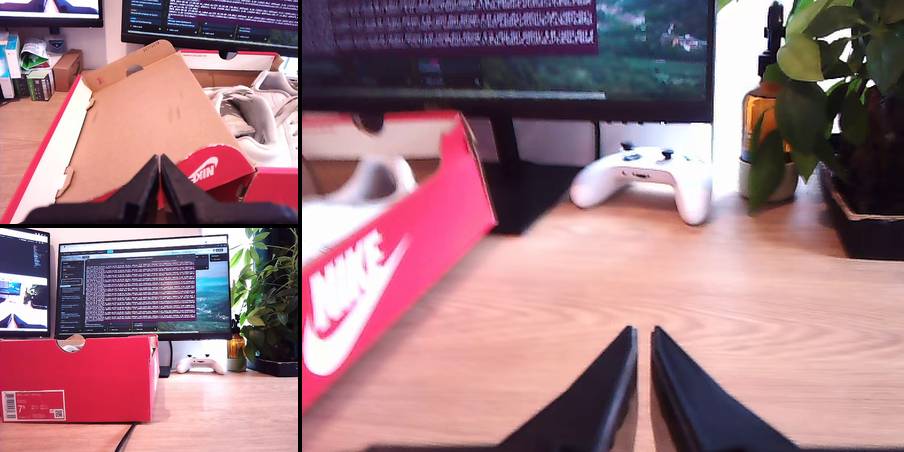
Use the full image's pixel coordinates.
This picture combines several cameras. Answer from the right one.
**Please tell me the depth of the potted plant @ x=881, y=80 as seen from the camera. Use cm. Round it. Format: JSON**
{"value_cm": 34}

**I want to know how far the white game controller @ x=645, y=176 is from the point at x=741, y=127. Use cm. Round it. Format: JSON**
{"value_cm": 11}

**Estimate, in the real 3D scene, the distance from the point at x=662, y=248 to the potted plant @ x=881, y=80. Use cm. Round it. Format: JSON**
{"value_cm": 22}

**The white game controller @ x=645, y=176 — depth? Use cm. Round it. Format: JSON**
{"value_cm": 54}

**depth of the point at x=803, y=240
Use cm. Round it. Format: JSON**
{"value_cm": 46}

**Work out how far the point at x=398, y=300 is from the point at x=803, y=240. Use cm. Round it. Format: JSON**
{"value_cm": 34}

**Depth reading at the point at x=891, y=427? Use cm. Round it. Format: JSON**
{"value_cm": 27}

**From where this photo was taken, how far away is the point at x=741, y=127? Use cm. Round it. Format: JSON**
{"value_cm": 53}

